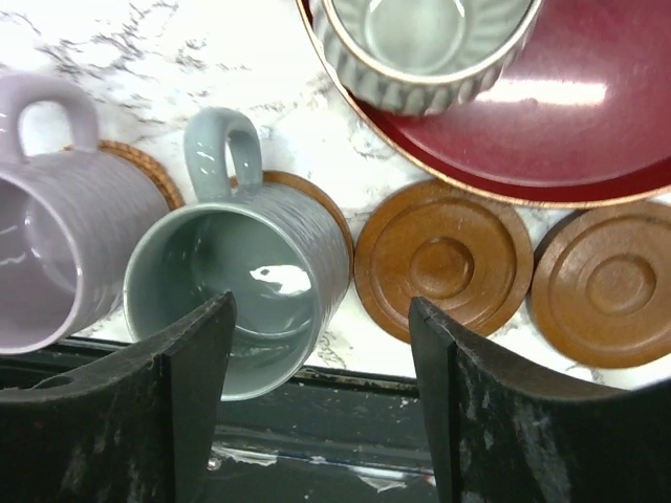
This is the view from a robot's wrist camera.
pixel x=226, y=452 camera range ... 0.312 m
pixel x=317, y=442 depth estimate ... 0.304 m
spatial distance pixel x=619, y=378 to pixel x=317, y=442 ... 0.215 m
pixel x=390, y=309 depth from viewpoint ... 0.266 m
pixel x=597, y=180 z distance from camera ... 0.240 m
